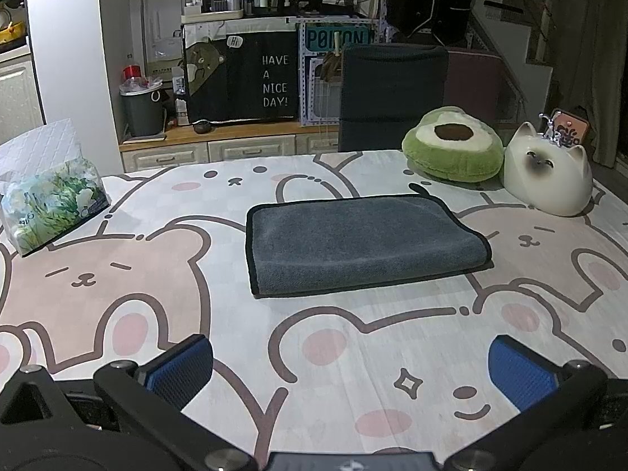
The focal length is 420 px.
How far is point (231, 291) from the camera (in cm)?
46.5
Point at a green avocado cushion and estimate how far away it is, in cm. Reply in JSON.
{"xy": [452, 146], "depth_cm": 65.7}
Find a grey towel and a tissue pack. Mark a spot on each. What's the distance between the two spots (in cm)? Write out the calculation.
Grey towel: pixel (303, 248), depth ≈ 51.7 cm
Tissue pack: pixel (54, 199), depth ≈ 51.3 cm
Offset in the image plane ≈ 39.2 cm
Depth offset = 51.7 − 51.3 = 0.4 cm
Distance = √(offset in the image plane² + depth offset²) = √(39.2² + 0.4²) = 39.2 cm
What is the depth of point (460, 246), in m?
0.512
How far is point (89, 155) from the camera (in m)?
1.966
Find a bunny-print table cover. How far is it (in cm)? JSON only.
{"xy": [381, 369], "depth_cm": 38.9}
